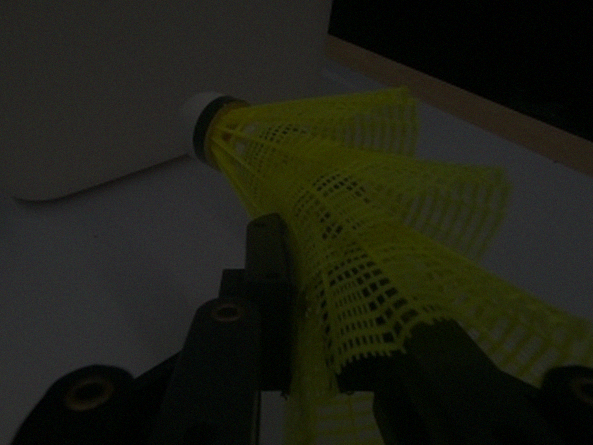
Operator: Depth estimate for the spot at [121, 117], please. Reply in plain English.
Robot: From the viewpoint of this photo, the spot at [121, 117] is 22.7 centimeters away.
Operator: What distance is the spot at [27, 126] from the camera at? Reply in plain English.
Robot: The spot at [27, 126] is at a depth of 19.9 centimeters.
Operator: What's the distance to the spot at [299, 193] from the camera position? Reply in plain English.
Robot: The spot at [299, 193] is at a depth of 9.8 centimeters.
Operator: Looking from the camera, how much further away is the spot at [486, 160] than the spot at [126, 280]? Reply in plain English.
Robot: Relative to the spot at [126, 280], the spot at [486, 160] is further back by 10.4 centimeters.
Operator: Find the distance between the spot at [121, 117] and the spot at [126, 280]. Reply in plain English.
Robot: The distance separating the spot at [121, 117] and the spot at [126, 280] is roughly 9.6 centimeters.
